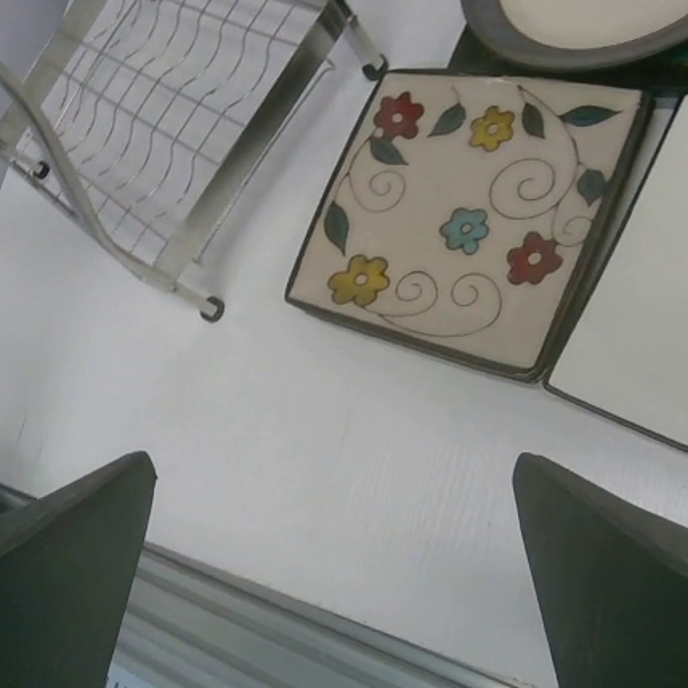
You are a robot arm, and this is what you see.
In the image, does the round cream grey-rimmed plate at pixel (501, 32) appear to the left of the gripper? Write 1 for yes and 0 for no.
0
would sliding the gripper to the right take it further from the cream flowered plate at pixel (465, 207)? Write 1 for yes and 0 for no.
0
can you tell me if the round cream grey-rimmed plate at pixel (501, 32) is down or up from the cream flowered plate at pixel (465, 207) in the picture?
Up.
